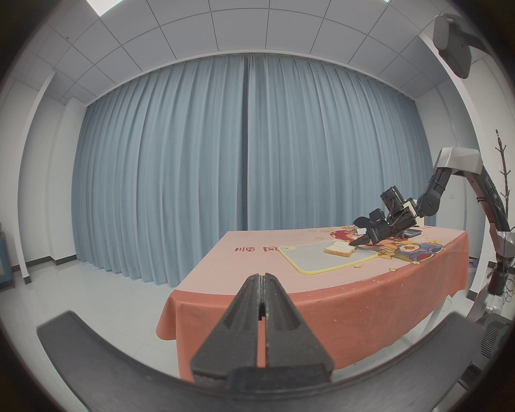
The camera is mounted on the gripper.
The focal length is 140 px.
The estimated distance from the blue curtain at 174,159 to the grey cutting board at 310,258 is 58.2 inches.
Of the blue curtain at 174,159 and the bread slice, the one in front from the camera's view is the bread slice.
